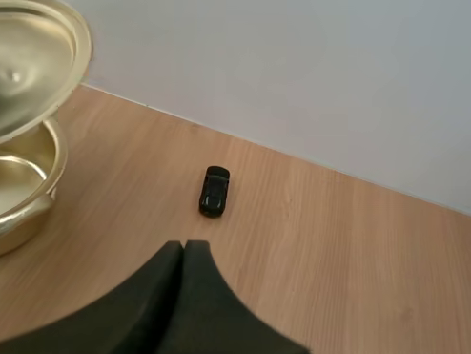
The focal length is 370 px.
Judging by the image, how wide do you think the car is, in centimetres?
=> 2.6
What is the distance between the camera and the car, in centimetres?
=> 39.3
